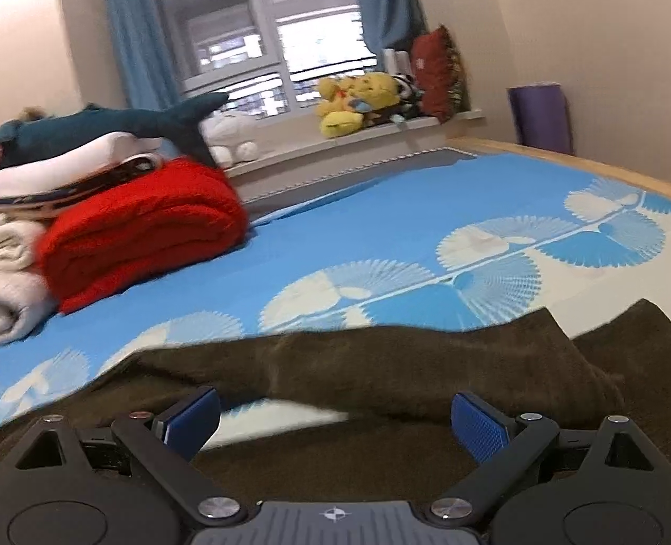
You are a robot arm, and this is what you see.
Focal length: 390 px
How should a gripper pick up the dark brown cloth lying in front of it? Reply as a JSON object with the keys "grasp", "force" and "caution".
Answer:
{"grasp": "pinch a raised fold of the cloth between the fingers", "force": "gentle but firm enough that the cloth does not slip", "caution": "lift slowly and avoid pinching the bed sheet underneath"}
Work out how far the spot at column 272, row 207 is from the camera's viewpoint. Give it in m. Roughly is fine.
Answer:
1.21 m
What's the depth of the spot at column 112, row 332 in this frame? Give it in m. Roughly is fine.
Answer:
0.71 m
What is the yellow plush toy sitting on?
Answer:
The ledge by the window
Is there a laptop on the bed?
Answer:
No, there isn't one.
What's the camera's distance to the point near column 419, row 374? Give it in m. Roughly is fine.
Answer:
0.32 m
How far is the spot at column 359, row 323 from where the picture was taken? Give it in m. Roughly is fine.
Answer:
0.52 m
